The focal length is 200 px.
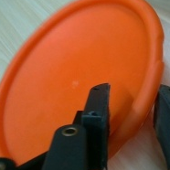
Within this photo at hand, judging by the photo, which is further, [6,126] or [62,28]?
[62,28]

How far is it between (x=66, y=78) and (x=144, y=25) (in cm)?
7.5

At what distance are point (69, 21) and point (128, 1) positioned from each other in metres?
0.069

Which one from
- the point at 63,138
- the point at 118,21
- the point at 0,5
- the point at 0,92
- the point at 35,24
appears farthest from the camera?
the point at 0,5

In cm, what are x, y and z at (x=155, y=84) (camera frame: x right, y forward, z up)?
(3.2, 8.5, 0.0)

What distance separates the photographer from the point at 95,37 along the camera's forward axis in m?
0.167

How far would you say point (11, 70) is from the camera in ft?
0.628

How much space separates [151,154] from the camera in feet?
0.368

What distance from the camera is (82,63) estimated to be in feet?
0.537

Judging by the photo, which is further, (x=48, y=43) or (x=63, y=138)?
(x=48, y=43)

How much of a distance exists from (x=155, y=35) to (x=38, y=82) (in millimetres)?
113

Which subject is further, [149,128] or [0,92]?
[0,92]

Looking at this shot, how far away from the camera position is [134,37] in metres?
0.127

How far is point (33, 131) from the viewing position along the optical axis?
143 mm

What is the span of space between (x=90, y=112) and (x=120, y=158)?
0.202 ft

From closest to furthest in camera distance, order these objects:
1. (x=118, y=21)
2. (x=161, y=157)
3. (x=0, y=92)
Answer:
(x=161, y=157) → (x=118, y=21) → (x=0, y=92)

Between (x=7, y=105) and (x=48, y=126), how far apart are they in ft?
0.183

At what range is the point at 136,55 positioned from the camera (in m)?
0.118

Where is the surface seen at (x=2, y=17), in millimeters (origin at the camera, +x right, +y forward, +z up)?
(-109, 284, 90)

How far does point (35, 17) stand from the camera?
24.3 cm

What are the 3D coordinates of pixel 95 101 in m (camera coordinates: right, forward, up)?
(0.005, 0.083, -0.007)

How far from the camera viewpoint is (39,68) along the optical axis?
18.5cm

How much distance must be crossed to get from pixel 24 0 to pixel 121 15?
0.178 meters
